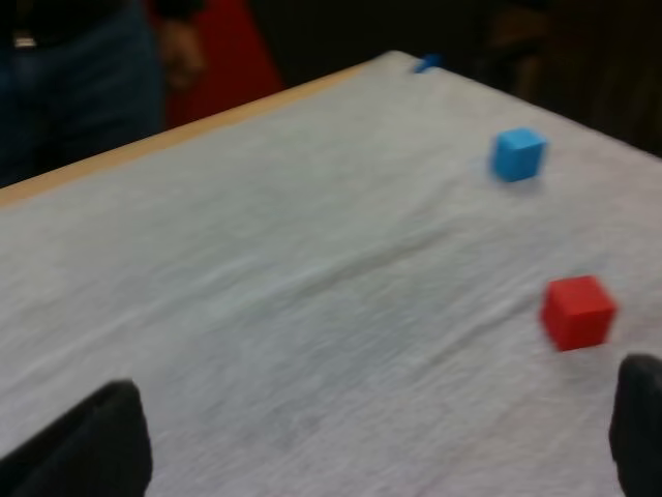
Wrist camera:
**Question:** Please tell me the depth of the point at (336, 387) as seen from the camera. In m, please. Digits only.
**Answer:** 0.474

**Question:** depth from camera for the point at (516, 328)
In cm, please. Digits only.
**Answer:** 51.5

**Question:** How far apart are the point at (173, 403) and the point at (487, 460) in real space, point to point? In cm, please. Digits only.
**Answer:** 22.7

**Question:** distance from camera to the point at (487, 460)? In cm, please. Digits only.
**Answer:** 42.1

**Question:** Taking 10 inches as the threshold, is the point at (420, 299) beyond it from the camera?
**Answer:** Yes

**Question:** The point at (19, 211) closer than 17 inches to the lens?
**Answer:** No

